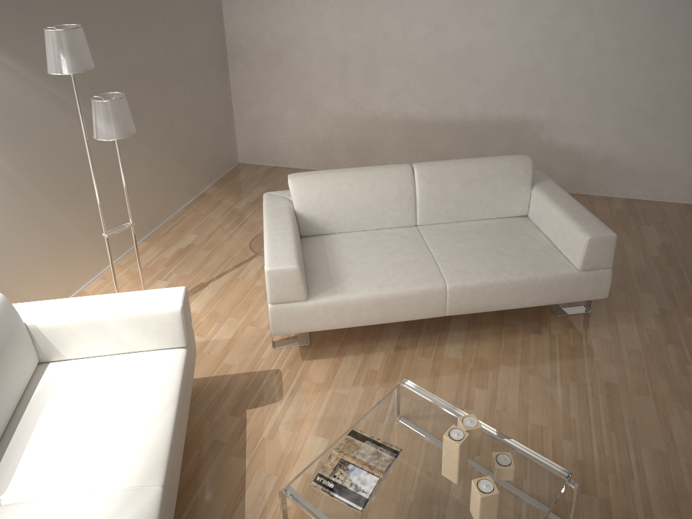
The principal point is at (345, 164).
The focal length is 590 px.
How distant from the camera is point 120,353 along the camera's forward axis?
252 cm

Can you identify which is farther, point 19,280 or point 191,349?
point 19,280

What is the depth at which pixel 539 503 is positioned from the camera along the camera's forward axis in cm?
196

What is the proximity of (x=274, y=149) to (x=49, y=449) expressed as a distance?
359 centimetres

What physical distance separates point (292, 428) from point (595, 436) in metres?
1.30

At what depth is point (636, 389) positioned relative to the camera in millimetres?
2765

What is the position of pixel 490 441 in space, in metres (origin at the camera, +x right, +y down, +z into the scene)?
(0.54, 1.03, 2.21)

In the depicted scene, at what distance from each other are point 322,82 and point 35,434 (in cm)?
350

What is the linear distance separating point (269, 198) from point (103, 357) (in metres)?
1.29

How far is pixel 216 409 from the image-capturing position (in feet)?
8.94

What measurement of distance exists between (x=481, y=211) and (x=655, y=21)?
6.48ft

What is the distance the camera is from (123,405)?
223 cm

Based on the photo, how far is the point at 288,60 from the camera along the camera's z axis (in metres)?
5.06

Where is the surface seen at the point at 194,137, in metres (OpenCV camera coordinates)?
(-1.23, -0.22, 4.80)

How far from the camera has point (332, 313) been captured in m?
2.90

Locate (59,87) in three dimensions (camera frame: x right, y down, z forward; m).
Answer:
(-1.63, -0.44, 3.37)

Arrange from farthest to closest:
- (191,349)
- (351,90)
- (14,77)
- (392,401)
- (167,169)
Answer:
1. (351,90)
2. (167,169)
3. (14,77)
4. (191,349)
5. (392,401)

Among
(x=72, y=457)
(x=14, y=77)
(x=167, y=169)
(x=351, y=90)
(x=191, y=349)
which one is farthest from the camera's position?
(x=351, y=90)

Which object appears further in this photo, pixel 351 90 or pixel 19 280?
pixel 351 90

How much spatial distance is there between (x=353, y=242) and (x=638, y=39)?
260 cm

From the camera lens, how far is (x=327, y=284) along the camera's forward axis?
9.71ft

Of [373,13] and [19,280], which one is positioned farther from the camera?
[373,13]

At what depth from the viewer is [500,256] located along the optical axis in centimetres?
314
